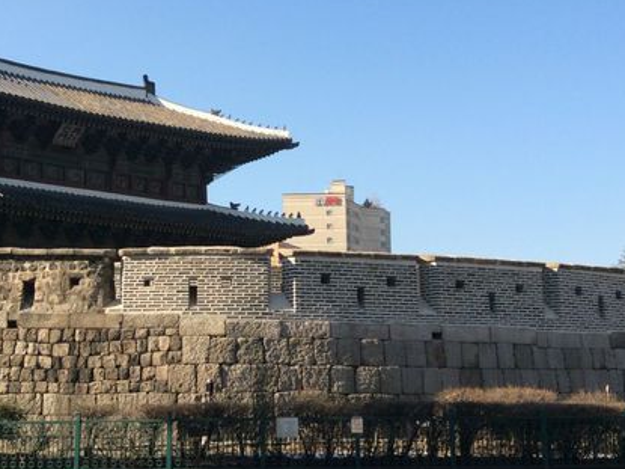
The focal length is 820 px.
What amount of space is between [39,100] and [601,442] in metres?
15.1

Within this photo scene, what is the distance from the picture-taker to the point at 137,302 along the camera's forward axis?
15.6 m

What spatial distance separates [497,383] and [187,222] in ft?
28.5

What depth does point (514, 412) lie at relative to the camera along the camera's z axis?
41.5ft

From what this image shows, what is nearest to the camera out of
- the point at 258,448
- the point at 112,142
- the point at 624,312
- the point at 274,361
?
the point at 258,448

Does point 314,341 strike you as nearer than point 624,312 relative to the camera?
Yes

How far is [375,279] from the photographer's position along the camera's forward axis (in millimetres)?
16389

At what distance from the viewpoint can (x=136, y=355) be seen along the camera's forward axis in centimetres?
1525

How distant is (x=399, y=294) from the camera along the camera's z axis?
16.5 m

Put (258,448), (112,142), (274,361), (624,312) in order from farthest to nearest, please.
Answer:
(112,142)
(624,312)
(274,361)
(258,448)

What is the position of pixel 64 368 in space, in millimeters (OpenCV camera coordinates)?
(-4623, 2495, 15114)

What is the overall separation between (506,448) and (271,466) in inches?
138

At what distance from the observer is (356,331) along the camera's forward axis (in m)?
15.9

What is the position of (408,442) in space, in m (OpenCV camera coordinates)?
(1.41, 3.07, 12.43)

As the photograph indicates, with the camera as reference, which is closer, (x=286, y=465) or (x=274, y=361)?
(x=286, y=465)

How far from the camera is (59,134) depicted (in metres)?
21.1

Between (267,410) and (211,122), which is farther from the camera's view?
(211,122)

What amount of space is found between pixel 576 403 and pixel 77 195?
1274 centimetres

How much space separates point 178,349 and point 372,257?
4.23m

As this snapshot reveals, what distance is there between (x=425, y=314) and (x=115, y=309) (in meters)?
6.07

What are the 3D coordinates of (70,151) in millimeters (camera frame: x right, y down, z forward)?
(-6552, -2236, 21789)

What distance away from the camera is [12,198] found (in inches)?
720

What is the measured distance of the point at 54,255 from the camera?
51.8ft
